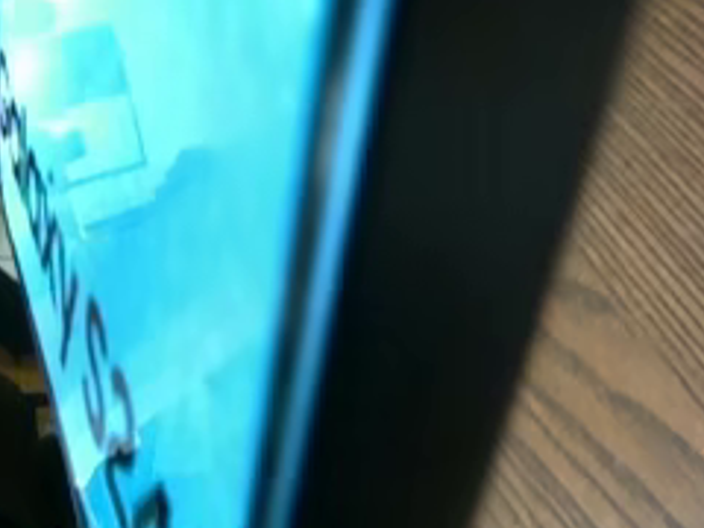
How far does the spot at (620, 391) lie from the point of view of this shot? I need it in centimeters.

about 29.7 cm

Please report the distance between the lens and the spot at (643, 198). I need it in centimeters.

about 30.3 cm

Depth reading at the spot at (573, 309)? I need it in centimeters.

about 31.5 cm

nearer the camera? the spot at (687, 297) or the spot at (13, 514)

the spot at (687, 297)

